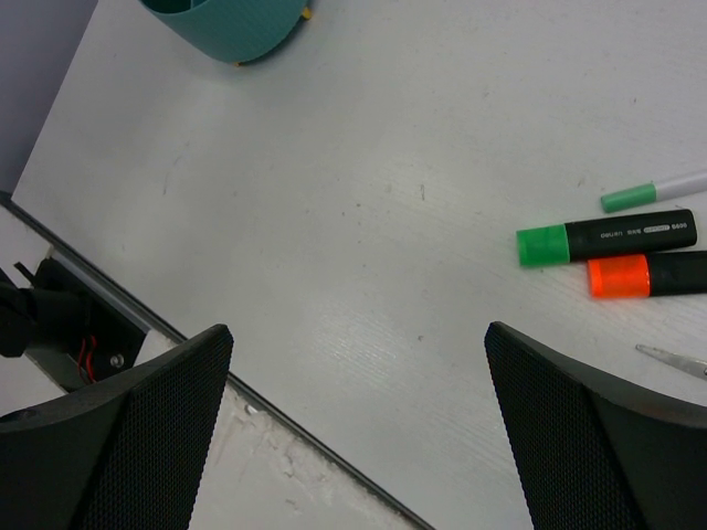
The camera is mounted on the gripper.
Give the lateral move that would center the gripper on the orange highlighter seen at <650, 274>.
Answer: Right 178 millimeters
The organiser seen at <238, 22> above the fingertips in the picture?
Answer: Yes
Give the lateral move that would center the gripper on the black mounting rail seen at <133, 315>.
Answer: Left 238 millimeters
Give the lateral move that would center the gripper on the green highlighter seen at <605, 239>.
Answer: Right 158 millimeters
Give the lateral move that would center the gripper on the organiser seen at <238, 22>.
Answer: Left 105 millimeters
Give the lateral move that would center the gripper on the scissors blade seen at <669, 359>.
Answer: Right 192 millimeters
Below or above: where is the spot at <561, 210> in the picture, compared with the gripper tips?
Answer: Above
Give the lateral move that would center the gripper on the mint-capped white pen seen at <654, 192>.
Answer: Right 191 millimeters
